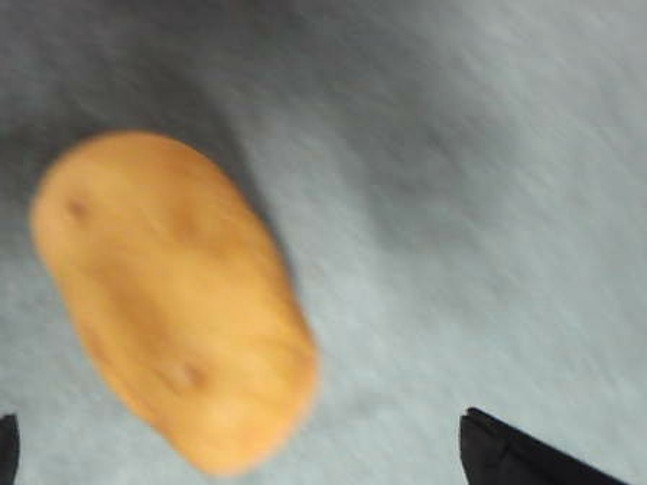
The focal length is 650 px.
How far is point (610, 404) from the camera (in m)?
0.21
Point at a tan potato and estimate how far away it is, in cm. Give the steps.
Position in the image: (168, 272)
Edge pixels: (96, 137), (264, 456)
Size in pixels = sqrt((264 - 96)**2 + (456 - 137)**2) = 361 px
True size ~ 9.2 cm
Depth = focal length * true size / size in pixels = 650 * 9.2 / 361 = 16.6 cm
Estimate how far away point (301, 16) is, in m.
0.20
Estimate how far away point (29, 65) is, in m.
0.20
